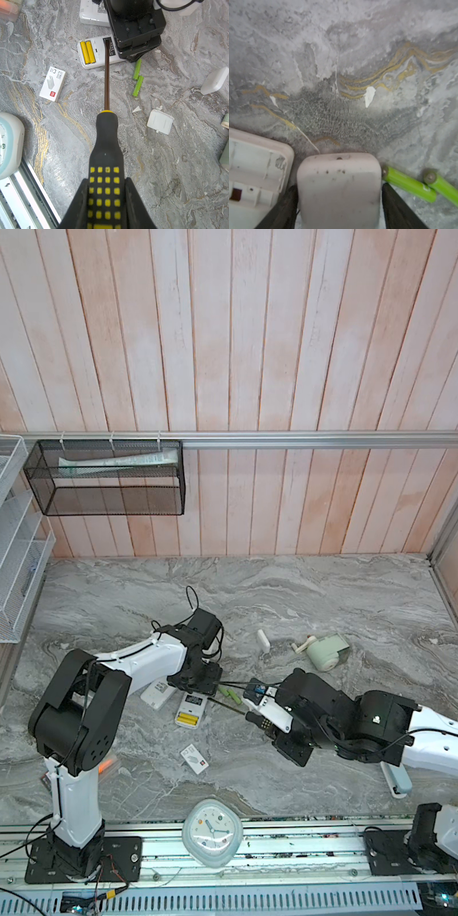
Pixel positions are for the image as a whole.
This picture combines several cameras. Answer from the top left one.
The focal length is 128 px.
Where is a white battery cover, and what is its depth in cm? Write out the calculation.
Pixel: (160, 121)
Endpoints: (148, 118), (171, 126)
Size in the image = √((171 − 148)² + (126 − 118)²) = 24 px
True size ≈ 5.0 cm
Distance from the camera = focal length × true size / size in the image = 128 × 5.0 / 24 = 26.7 cm
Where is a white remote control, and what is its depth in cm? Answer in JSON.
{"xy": [101, 53], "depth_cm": 25.2}
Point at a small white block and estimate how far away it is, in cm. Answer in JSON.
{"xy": [215, 80], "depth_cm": 25.3}
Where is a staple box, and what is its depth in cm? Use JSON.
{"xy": [52, 84], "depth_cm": 23.6}
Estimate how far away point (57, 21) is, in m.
0.269
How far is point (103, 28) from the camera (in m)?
0.277
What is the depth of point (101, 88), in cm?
26.0
